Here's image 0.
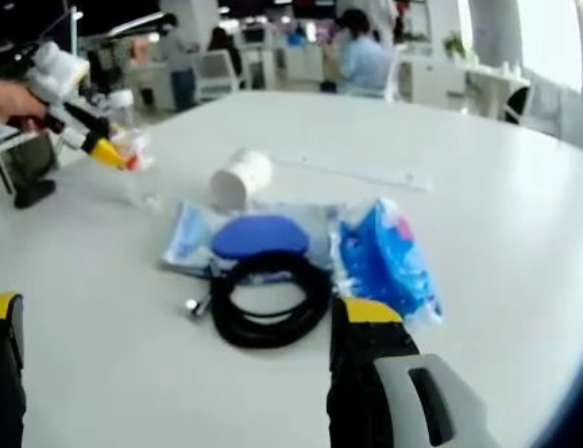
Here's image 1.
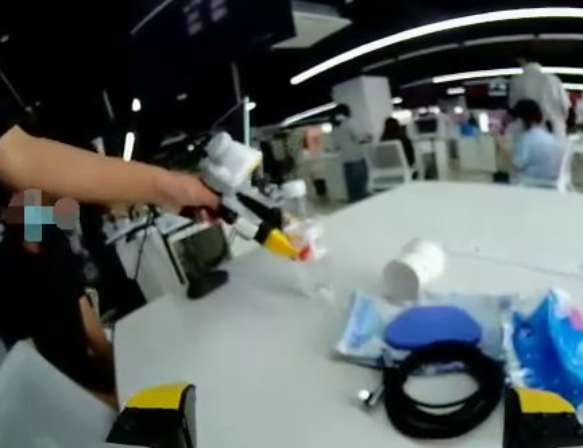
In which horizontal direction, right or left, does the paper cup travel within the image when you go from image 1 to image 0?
left
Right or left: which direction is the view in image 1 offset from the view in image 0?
left
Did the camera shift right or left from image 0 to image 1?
left
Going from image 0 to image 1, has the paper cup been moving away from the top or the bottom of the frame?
the top
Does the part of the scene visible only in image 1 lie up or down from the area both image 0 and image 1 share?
up
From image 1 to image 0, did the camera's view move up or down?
down
